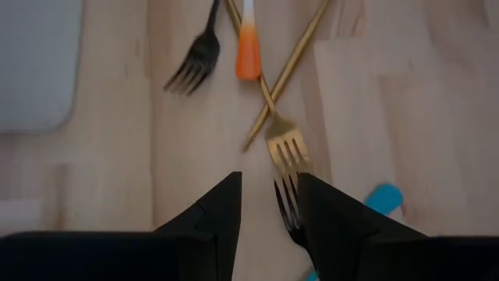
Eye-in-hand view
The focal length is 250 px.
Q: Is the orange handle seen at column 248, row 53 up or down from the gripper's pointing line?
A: Go up.
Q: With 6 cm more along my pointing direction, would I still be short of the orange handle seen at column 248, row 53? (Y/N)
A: Y
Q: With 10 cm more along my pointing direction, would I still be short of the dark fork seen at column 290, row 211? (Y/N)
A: N
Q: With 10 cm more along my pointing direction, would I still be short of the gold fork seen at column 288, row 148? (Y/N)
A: N
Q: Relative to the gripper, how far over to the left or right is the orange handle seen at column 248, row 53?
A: It comes to 0.013 m to the left.
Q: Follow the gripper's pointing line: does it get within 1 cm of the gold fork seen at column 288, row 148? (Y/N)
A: N
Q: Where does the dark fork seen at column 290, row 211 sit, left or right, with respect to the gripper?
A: Confirmed: right.
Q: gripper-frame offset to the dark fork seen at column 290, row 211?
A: You'd move 0.018 m to the right, 0.054 m down and 0.059 m forward.
